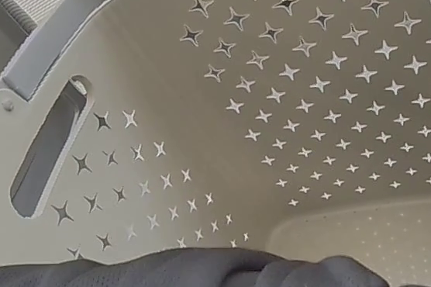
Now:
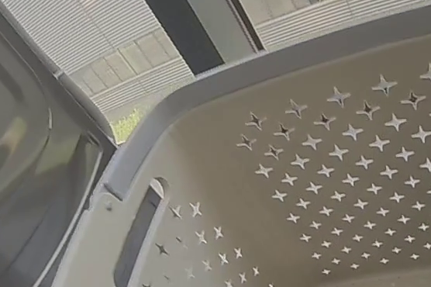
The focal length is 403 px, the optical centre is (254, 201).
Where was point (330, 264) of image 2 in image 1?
[298, 194]
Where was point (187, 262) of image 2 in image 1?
[117, 183]
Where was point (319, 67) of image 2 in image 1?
out of view
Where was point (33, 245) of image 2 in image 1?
out of view
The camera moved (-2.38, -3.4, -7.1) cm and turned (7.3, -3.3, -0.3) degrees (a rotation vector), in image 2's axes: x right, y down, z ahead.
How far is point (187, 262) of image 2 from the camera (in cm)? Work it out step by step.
Same point in image 1: (117, 183)
Lens distortion: too large to triangulate
Estimated depth ≈ 37.6 cm
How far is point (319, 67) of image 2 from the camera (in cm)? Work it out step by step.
Same point in image 1: out of view, so can't triangulate
Estimated depth ≈ 32.3 cm
